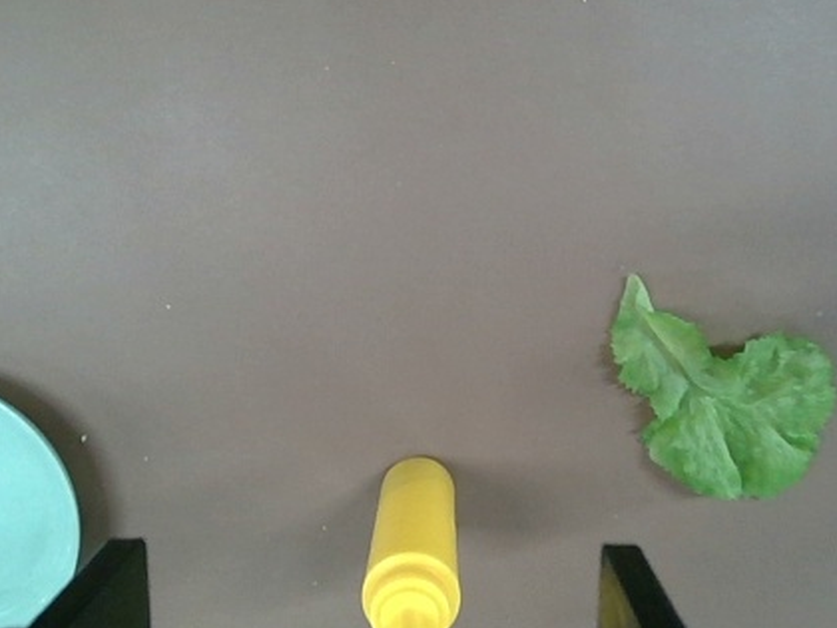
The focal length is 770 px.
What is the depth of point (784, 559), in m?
0.51
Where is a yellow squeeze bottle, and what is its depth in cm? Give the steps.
Position in the image: (411, 595)
Endpoints: (365, 613), (458, 594)
Size in the image = sqrt((458 - 365)^2 + (613 - 594)^2) = 95 px
Physical size: about 4.6 cm
Depth = focal length * physical size / size in the image = 770 * 4.6 / 95 = 37.3 cm
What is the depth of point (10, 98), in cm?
47.1
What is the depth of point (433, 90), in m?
0.47
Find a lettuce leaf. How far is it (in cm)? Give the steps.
Position in the image: (734, 431)
Endpoints: (618, 366), (818, 440)
Size in the image = sqrt((818 - 618)^2 + (440 - 366)^2) = 213 px
Physical size: about 14.1 cm
Depth = focal length * physical size / size in the image = 770 * 14.1 / 213 = 51.0 cm
